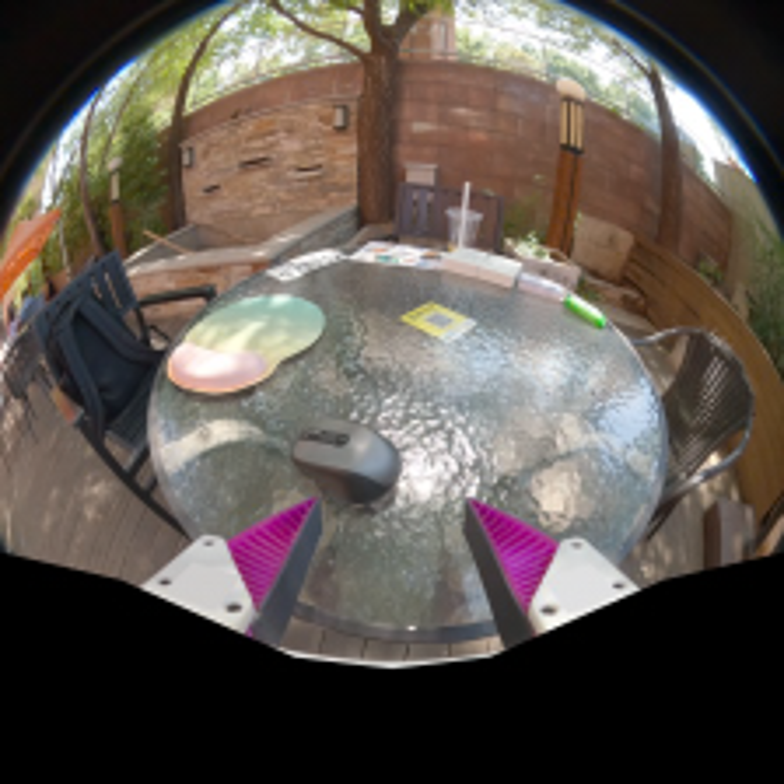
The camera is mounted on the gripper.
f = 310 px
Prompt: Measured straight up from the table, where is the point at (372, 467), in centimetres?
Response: It's 2.9 cm up.

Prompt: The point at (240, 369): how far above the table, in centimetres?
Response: It's 2.0 cm up.

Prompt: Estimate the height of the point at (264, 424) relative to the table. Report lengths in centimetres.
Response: Its height is 0.0 cm.

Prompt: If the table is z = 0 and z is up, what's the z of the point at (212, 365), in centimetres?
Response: Its height is 2.6 cm.

